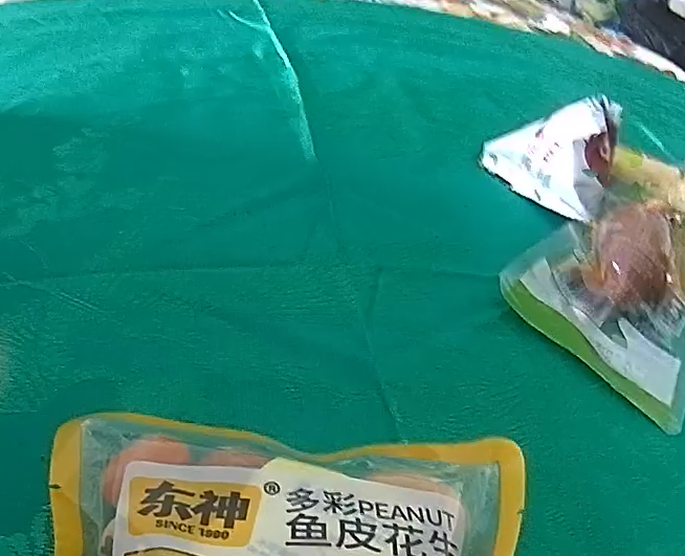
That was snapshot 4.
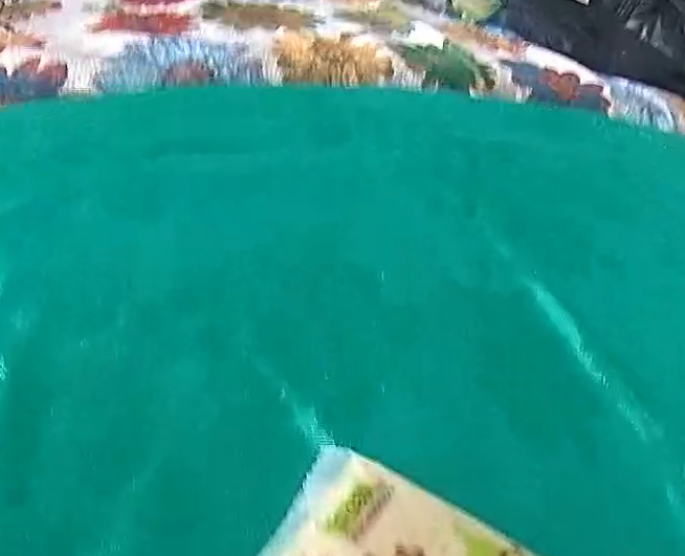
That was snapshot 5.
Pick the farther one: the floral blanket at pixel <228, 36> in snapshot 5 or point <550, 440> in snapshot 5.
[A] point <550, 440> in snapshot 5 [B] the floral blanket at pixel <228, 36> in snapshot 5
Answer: B
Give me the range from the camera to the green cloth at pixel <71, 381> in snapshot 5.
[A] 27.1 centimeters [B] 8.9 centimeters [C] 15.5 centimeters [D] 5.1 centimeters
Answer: C
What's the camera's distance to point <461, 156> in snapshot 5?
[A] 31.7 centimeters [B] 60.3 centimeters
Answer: A
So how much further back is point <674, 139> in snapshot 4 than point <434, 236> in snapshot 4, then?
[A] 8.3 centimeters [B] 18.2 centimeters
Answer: B
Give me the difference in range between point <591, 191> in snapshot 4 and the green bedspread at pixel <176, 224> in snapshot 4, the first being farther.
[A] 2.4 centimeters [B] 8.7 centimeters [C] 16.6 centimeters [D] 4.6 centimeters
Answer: D
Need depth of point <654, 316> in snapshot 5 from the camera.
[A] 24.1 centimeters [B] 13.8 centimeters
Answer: A
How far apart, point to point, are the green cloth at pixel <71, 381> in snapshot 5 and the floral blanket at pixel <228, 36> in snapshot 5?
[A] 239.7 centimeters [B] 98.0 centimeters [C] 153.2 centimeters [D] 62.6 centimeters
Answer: D
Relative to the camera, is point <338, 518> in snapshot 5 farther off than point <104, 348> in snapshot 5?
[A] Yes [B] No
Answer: B
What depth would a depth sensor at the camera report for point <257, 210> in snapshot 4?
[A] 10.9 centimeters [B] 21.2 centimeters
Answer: B
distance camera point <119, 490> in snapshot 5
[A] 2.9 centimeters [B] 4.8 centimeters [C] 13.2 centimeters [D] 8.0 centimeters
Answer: C
